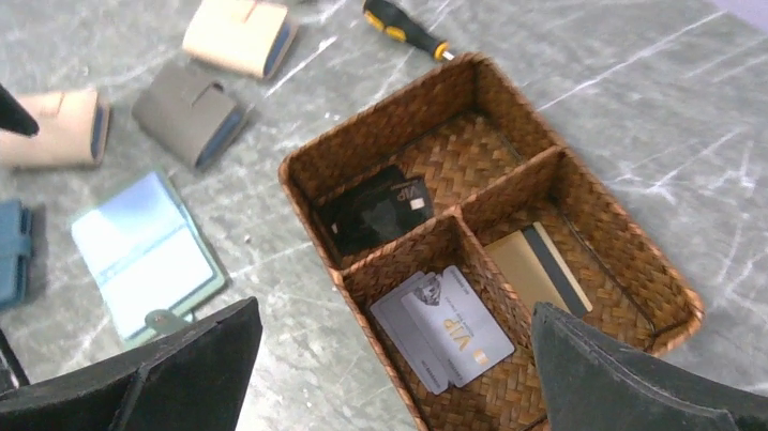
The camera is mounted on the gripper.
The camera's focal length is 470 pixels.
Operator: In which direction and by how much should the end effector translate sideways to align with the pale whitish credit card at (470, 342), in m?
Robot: 0.052 right
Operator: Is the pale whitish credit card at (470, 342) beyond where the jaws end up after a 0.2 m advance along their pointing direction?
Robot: No.
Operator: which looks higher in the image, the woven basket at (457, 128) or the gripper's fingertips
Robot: The woven basket at (457, 128).
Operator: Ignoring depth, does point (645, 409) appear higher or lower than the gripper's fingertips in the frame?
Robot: Lower.
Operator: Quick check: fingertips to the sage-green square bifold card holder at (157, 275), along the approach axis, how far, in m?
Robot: 0.172
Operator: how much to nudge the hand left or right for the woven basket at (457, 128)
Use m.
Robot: 0.048 right
